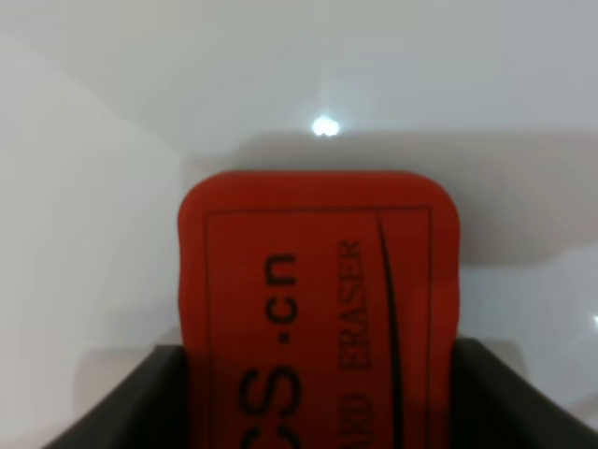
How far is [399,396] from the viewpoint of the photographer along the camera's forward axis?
11.2cm

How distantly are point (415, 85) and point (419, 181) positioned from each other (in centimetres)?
3.3

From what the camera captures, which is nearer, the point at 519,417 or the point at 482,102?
the point at 519,417

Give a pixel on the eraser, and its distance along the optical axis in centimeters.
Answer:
(318,282), 11.0 centimeters

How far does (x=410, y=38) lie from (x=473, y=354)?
0.235ft

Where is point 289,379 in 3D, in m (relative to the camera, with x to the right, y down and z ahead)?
(-0.002, 0.030, 0.111)

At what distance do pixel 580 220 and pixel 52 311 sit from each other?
130mm

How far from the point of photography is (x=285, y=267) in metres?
0.110

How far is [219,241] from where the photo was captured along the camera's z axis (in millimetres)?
110

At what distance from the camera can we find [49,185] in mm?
138

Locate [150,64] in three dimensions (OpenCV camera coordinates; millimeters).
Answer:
(-35, -37, 133)

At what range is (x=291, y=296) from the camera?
11.0 centimetres

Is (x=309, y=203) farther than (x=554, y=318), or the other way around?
(x=554, y=318)

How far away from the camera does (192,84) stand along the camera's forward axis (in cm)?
13.3

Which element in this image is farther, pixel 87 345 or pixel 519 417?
pixel 87 345

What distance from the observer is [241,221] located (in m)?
0.109

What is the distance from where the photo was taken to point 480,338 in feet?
0.461

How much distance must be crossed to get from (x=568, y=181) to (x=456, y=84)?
3.4 cm
